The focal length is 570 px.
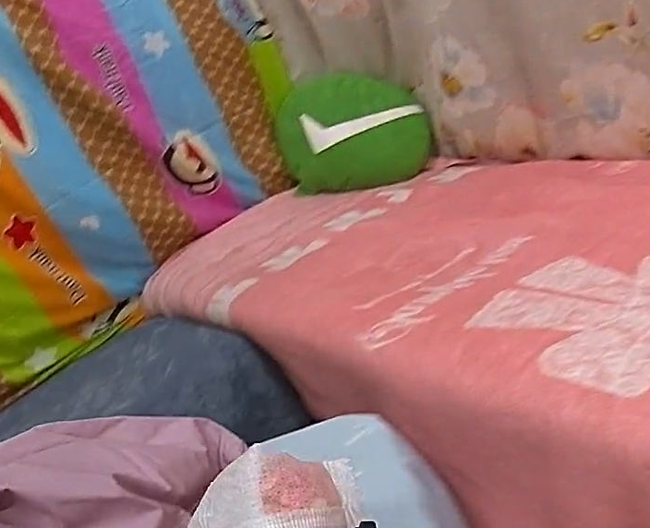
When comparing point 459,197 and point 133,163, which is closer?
point 459,197

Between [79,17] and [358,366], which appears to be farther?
[79,17]

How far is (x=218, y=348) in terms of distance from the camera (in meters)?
0.886

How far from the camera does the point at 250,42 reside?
1286 millimetres

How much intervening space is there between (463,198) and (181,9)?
29.10 inches

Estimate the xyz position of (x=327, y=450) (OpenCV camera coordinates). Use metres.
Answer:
(0.002, 0.177, 0.525)

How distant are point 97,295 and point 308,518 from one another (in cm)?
109.0

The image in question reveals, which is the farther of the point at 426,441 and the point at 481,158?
the point at 481,158

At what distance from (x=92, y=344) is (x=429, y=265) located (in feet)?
2.389

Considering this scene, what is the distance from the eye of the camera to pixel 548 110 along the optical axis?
1.040m

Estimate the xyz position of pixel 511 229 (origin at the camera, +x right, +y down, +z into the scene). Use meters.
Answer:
(0.260, -0.057, 0.783)

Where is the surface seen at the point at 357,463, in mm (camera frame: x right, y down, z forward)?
(30, 178, 491)

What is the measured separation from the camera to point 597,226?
70.2 centimetres

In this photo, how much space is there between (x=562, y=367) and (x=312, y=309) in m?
0.366

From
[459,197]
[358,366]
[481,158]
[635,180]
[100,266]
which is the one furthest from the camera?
[481,158]

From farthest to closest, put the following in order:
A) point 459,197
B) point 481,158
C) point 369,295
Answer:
point 481,158, point 459,197, point 369,295

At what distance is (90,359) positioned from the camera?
1.066m

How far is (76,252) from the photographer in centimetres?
105.7

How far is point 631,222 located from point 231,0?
39.22 inches

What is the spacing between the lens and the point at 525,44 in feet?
3.216

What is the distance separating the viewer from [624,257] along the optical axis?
0.598m

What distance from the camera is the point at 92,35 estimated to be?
103.0 centimetres

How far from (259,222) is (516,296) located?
0.738m
